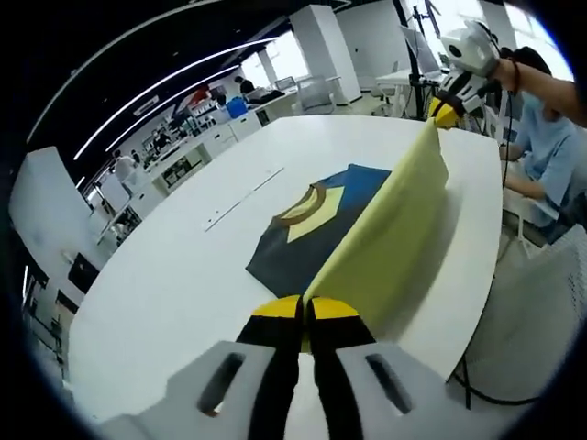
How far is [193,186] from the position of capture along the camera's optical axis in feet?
2.572

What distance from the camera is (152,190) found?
5.548 ft

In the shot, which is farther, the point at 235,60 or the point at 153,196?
the point at 235,60

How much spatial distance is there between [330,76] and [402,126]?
4.185m

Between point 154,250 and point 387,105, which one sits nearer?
point 154,250

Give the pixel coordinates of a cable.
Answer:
(496, 401)

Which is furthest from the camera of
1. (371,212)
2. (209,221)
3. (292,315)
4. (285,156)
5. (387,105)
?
(387,105)

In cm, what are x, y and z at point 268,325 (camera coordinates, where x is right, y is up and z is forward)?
(-1.6, -5.3, 8.0)

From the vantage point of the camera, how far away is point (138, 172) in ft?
5.158

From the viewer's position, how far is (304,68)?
4284mm

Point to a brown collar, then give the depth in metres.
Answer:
(307,209), 0.391 metres

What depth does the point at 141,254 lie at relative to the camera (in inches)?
20.94

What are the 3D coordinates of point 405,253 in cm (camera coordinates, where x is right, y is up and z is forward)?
(11.3, -4.2, 18.6)

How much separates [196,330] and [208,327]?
0.100 feet

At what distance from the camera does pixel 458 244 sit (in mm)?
222

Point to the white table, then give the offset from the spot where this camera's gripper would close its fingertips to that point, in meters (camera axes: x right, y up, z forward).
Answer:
[156, 275], offset (-0.408, -0.119, 0.286)

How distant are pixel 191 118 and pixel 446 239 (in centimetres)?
630.6

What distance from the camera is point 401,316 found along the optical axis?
0.192m

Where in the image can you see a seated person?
(550, 151)

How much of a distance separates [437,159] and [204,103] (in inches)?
258.35

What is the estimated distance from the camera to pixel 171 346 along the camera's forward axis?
0.796 feet
